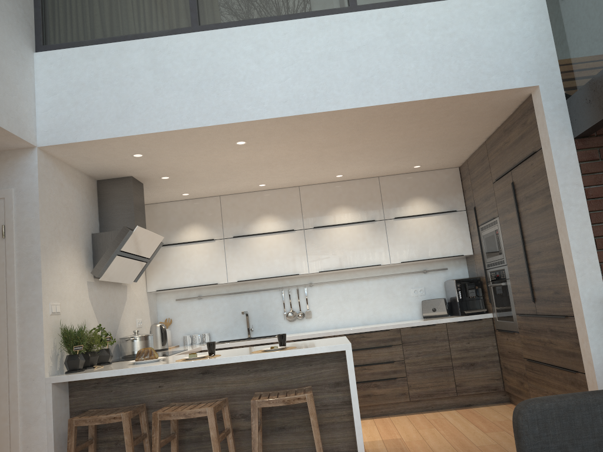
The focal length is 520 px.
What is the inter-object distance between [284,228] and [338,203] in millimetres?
635

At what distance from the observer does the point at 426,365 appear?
16.5 ft

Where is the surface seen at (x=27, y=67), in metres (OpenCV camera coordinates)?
(-1.89, -1.10, 3.61)

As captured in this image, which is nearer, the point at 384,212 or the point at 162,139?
the point at 162,139

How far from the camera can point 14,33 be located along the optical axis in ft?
11.4

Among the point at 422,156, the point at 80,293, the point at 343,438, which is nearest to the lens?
the point at 343,438

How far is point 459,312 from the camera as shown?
5.20 m

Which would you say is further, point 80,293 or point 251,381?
point 80,293

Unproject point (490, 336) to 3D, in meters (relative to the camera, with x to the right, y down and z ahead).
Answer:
(1.83, 1.07, 5.04)

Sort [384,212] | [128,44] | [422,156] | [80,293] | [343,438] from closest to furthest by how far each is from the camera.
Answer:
[343,438] → [128,44] → [80,293] → [422,156] → [384,212]

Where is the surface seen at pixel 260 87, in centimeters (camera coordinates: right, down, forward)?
(-28, -95, 360)

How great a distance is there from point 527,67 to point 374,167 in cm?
190

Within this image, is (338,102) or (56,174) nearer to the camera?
(338,102)

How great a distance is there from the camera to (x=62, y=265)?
3767mm

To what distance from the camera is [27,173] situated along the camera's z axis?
3.58 metres

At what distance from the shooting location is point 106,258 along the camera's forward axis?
4.13 meters

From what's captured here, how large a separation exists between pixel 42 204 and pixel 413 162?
10.9 feet

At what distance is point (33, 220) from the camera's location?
3.52m

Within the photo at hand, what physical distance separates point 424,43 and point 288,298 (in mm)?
3142

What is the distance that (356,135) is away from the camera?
4143 millimetres

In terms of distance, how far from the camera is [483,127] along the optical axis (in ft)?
14.1

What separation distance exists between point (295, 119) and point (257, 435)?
207cm

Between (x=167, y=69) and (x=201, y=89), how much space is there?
0.29 m
